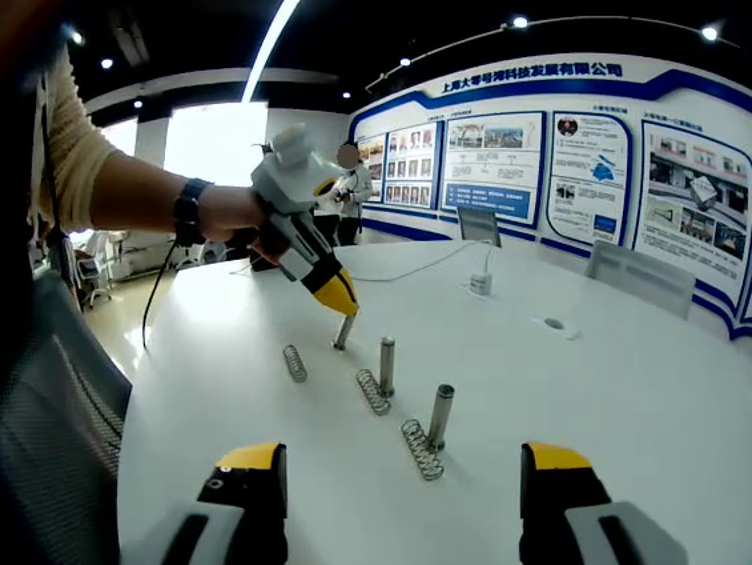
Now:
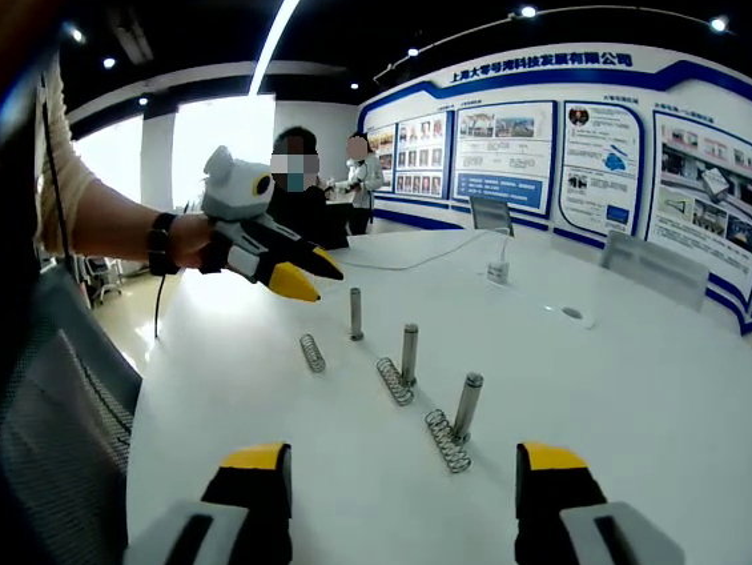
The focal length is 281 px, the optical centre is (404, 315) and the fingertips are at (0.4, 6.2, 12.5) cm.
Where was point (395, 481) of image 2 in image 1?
[372, 487]
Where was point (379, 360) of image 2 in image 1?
[359, 371]
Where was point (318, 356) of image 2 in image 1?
[300, 367]
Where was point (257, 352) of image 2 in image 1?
[242, 361]
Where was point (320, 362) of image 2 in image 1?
[302, 373]
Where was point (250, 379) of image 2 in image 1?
[236, 387]
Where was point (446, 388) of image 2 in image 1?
[422, 398]
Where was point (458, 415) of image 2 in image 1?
[432, 424]
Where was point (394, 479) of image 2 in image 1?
[371, 485]
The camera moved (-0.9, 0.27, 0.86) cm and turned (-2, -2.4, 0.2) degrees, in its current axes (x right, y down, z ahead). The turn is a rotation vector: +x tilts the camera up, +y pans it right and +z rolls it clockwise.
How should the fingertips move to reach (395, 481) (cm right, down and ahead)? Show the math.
Match in image 1: (372, 487)
Lens distortion: too large to triangulate
Estimated depth ≈ 15.8 cm
Right of the camera ≈ -0.5 cm
Down from the camera ≈ 10.7 cm
Offset = (right, down, depth) - fingertips = (-0.5, 10.7, 15.8) - (0.4, 6.2, 12.5) = (-0.9, 4.5, 3.3) cm
Between the fingers? no
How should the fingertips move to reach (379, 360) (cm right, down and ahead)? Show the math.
Match in image 1: (359, 371)
Lens distortion: small
With the camera's turn undone = (359, 371) rotated by (2, 2.4, -0.2) degrees = (371, 361)
Disparity in x = 371 - 379 = -8 px, too small to triangulate
Estimated depth ≈ 26.3 cm
Right of the camera = (x - centre x) * depth / focal length = (379 - 404) * 26.3 / 281 = -2.3 cm
Down from the camera = (y - centre y) * depth / focal length = (360 - 315) * 26.3 / 281 = 4.2 cm
Offset = (right, down, depth) - fingertips = (-2.3, 4.2, 26.3) - (0.4, 6.2, 12.5) = (-2.7, -2.0, 13.8) cm
Between the fingers? no
